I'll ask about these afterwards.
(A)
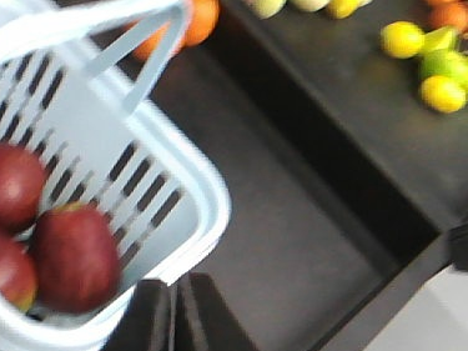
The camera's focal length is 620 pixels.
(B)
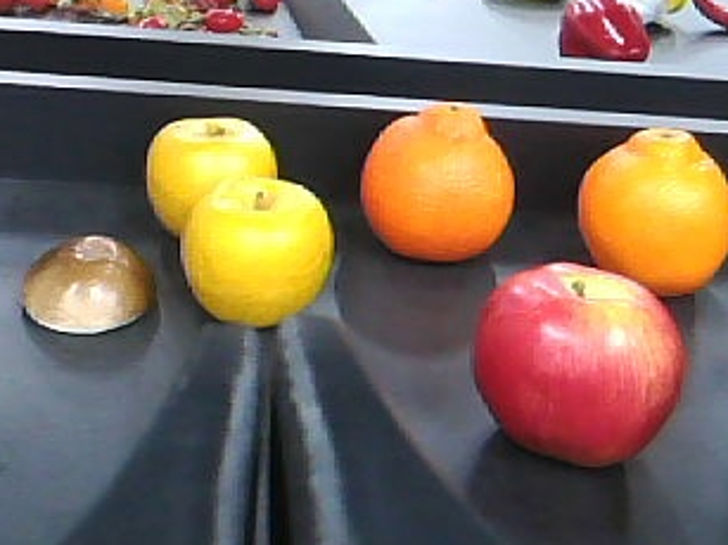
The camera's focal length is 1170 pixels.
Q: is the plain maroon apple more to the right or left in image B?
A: right
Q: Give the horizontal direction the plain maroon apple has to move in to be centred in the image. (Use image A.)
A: right
